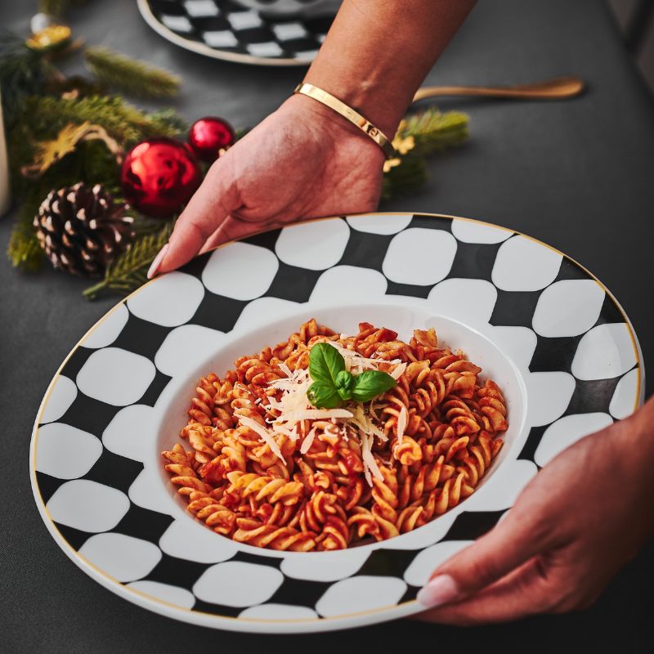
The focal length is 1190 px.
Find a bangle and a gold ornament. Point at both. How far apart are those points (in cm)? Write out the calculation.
Bangle: at (348, 115), depth ~ 70.0 cm
Gold ornament: at (68, 147), depth ~ 73.8 cm
Difference in the image plane ~ 17.4 cm
Depth difference = 73.8 - 70.0 = 3.8 cm
Distance = sqrt(difference in the image plane**2 + depth difference**2) = sqrt(17.4**2 + 3.8**2) = 17.8 cm
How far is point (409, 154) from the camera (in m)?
0.77
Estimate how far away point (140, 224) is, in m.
0.74
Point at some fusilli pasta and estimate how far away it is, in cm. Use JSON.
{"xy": [337, 450], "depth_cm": 54.3}
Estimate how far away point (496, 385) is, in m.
0.59
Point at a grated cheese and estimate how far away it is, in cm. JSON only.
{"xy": [340, 418], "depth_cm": 55.1}
